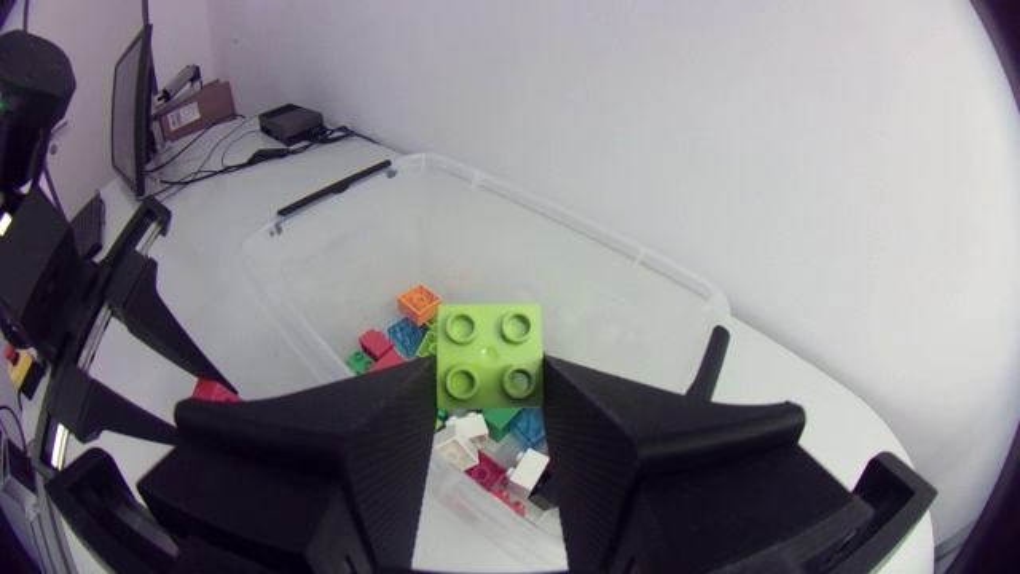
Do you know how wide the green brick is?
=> Approximately 1.2 inches.
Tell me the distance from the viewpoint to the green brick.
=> Approximately 3.9 inches.
